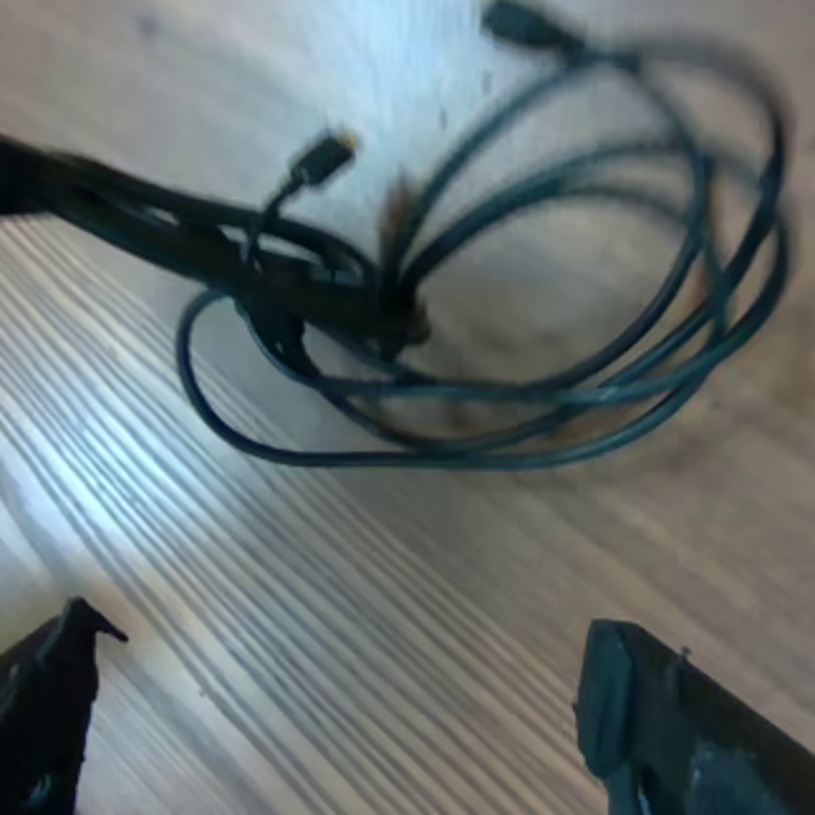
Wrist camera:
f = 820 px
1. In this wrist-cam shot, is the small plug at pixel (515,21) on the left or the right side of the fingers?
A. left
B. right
B.
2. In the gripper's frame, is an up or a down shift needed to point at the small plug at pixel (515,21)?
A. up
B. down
A.
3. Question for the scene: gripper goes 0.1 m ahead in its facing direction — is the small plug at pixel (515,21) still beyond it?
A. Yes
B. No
A.
